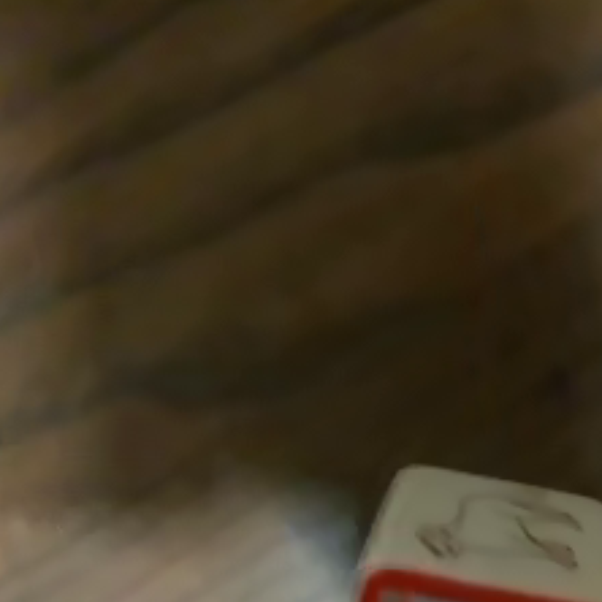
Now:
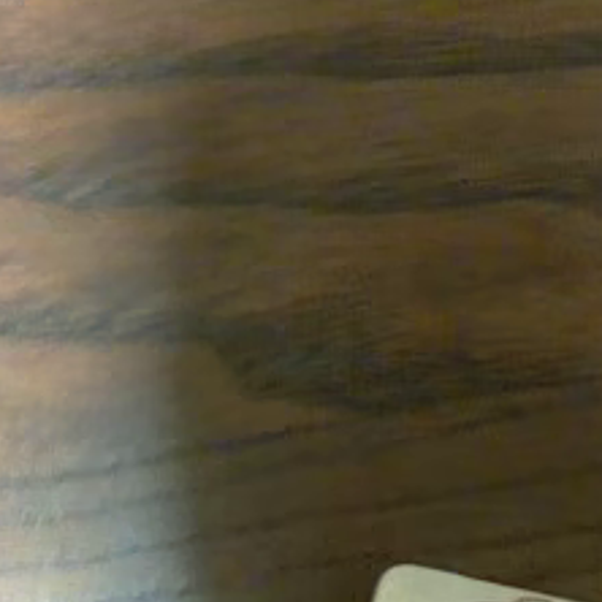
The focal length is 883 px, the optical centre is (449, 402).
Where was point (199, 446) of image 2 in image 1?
[164, 474]
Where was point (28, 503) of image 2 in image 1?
[63, 566]
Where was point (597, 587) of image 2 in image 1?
[518, 466]
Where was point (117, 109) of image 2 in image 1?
out of view
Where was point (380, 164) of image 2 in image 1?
[200, 200]
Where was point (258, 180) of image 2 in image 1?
[118, 252]
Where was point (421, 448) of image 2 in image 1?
[329, 409]
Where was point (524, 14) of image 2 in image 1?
[254, 36]
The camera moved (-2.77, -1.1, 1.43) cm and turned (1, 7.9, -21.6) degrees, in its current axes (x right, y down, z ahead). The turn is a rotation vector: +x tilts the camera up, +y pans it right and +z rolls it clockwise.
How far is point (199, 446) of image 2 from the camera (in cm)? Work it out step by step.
Match in image 1: (164, 474)
Lens distortion: small
Without the rotation = (164, 474) rotated by (-1, -7.9, 21.6) degrees = (15, 354)
Shift in x = 15 - 199 = -184 px
Pixels from centre = 15 - 449 = -434 px
Depth = (focal length · move right - pixels from centre · move ahead) / shift = (883 · (-2.77) - (-434) · 1.43) / (-184) = (-2445.91 - (-620.62)) / (-184) = -1825.29 / (-184) = 9.9 cm
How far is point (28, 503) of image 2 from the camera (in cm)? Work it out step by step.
Match in image 1: (63, 566)
Lens distortion: small
Without the rotation = (63, 566) rotated by (-1, -7.9, 21.6) degrees = (-131, 405)
Shift in x = -131 - 28 = -159 px
Pixels from centre = -131 - 449 = -580 px
Depth = (focal length · move right - pixels from centre · move ahead) / shift = (883 · (-2.77) - (-580) · 1.43) / (-159) = (-2445.91 - (-829.4)) / (-159) = -1616.51 / (-159) = 10.2 cm
